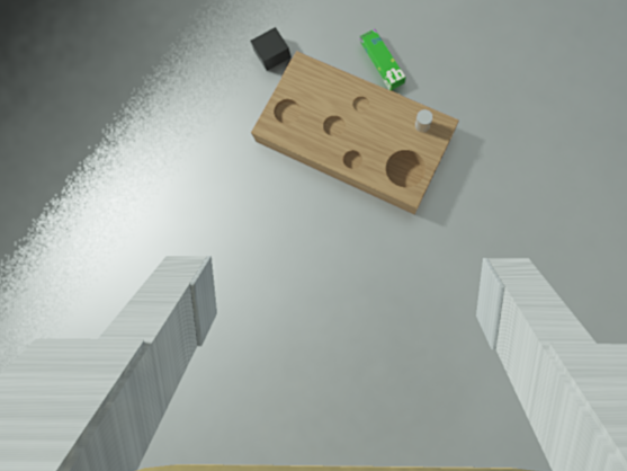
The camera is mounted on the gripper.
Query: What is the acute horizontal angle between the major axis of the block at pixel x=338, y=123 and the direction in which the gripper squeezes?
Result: About 26°.
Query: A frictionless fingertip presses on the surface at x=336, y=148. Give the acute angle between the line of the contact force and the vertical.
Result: About 0°.
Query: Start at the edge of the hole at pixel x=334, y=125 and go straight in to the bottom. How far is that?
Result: About 0.5 cm.
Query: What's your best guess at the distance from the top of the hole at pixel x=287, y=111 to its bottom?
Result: About 0.6 cm.
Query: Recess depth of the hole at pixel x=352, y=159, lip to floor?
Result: About 0.6 cm.
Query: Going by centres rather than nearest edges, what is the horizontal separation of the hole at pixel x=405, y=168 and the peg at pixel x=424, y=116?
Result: About 3.9 cm.
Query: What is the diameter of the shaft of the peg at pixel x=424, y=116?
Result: About 1.2 cm.
